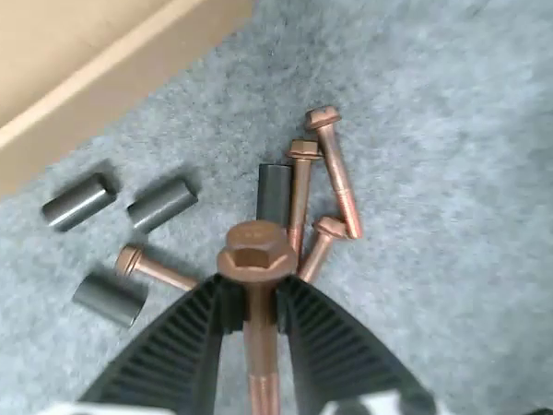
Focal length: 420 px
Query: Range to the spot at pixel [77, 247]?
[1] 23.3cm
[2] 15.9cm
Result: 1
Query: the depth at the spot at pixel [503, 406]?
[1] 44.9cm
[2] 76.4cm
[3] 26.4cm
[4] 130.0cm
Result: 3
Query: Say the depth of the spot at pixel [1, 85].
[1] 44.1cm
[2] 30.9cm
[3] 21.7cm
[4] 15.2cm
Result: 3
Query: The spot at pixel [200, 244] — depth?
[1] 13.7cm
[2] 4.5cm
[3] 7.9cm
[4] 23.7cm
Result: 4
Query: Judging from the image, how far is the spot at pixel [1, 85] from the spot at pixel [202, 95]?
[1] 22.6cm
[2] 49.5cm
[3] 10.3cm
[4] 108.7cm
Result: 3
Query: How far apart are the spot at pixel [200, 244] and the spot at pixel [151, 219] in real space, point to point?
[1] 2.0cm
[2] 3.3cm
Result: 2
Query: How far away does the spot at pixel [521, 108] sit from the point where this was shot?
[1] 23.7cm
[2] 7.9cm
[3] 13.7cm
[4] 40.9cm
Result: 1
